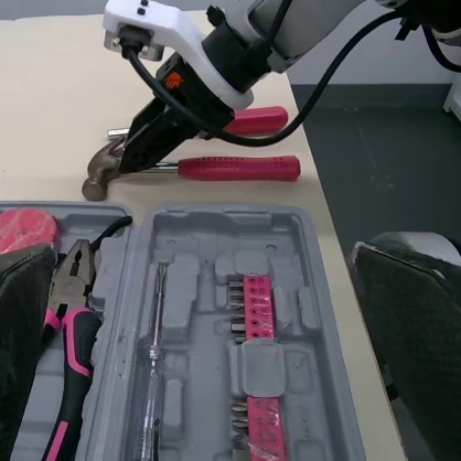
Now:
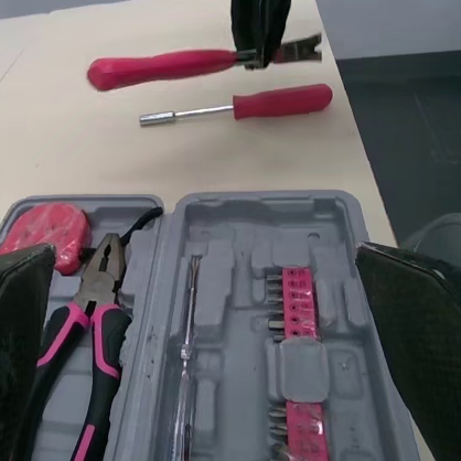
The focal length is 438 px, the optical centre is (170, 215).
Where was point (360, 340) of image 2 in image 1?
[312, 341]
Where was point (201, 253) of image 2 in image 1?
[168, 260]
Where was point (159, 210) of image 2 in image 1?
[128, 218]
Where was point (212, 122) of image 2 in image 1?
hidden
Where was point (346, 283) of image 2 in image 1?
[300, 291]
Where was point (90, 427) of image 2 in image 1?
[64, 423]
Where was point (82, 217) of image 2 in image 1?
[52, 223]
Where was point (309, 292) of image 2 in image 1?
[267, 298]
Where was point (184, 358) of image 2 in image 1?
[153, 359]
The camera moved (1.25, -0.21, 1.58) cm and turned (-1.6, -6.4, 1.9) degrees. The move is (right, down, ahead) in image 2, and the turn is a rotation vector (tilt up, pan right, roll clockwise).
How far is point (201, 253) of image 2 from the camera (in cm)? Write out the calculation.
Match in image 1: (168, 260)
Lens distortion: small
With the camera's turn undone = (168, 260) rotated by (1.6, 6.4, -1.9) degrees = (218, 247)
Parallax in x = 218 - 201 = 17 px
Pixels from centre = 218 - 170 = 48 px
Depth = (focal length * move right - pixels from centre * move ahead) / parallax = (438 * 1.25 - 48 * 1.58) / 17 = (547.5 - 75.84) / 17 = 471.66 / 17 = 27.7 cm
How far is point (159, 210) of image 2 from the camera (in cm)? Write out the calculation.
Match in image 1: (128, 218)
Lens distortion: small
With the camera's turn undone = (128, 218) rotated by (1.6, 6.4, -1.9) degrees = (177, 206)
Parallax in x = 177 - 159 = 18 px
Pixels from centre = 177 - 170 = 7 px
Depth = (focal length * move right - pixels from centre * move ahead) / parallax = (438 * 1.25 - 7 * 1.58) / 18 = (547.5 - 11.06) / 18 = 536.44 / 18 = 29.8 cm
